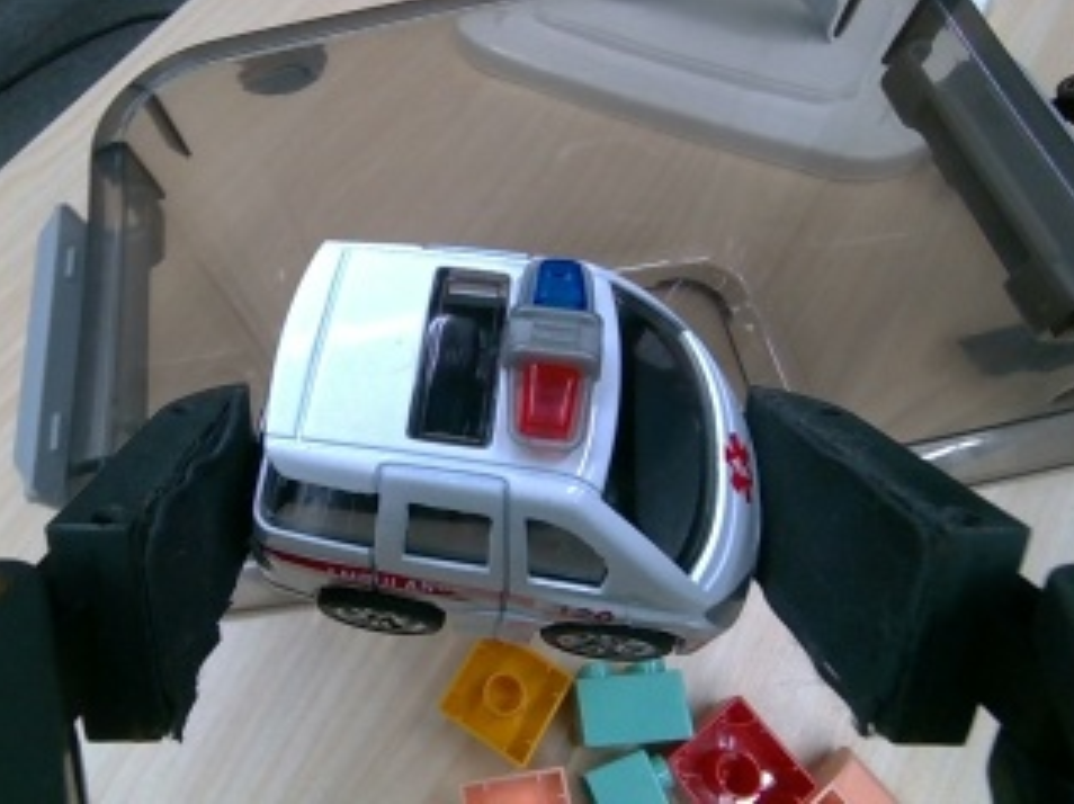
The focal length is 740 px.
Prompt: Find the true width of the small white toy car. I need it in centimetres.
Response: Approximately 6.0 cm.

